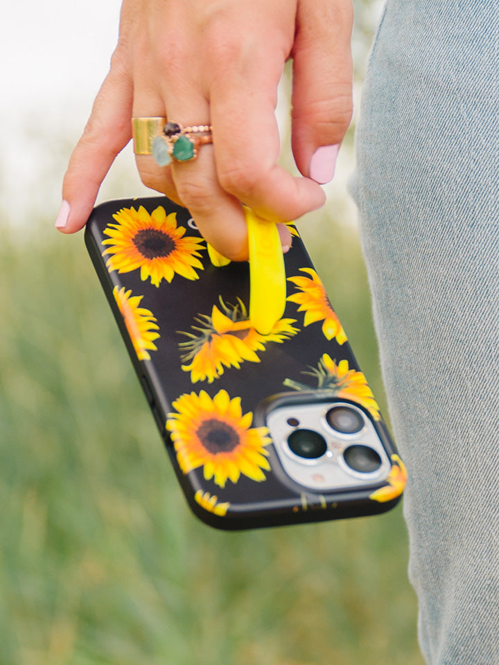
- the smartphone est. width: 7 cm.
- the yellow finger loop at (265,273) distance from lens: 35 cm.
